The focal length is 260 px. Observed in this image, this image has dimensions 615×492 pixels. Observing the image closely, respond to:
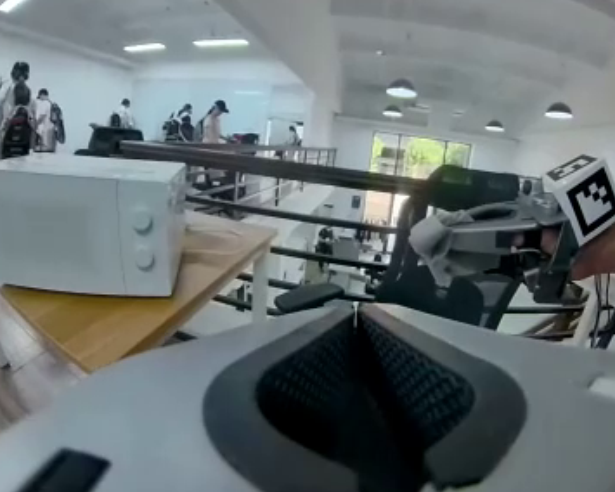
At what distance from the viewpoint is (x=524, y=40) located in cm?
264.3

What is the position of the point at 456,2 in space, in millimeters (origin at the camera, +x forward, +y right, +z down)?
(2451, 2217, -3668)

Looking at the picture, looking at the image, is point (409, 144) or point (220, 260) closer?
point (220, 260)

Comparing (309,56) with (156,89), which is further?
(156,89)

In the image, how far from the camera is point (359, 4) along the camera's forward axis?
3126 millimetres

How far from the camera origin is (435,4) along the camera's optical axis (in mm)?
2642

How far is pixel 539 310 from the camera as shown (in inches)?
43.47

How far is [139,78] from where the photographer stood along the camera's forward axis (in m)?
5.39

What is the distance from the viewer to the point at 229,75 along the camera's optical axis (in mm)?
4983

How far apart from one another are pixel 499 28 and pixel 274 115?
4.87 metres

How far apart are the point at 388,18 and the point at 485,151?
4094mm

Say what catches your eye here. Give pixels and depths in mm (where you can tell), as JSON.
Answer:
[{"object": "cloth", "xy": [437, 241], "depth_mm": 263}, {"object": "microwave", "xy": [84, 227]}]

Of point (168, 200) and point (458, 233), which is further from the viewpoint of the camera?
point (168, 200)

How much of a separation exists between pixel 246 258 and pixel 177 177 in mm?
355

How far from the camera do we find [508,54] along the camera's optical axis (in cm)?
323.0

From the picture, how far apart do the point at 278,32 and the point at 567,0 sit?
13.944ft

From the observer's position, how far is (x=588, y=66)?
8.372 ft

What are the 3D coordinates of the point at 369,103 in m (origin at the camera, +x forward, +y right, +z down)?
(5.518, 1.442, -3.406)
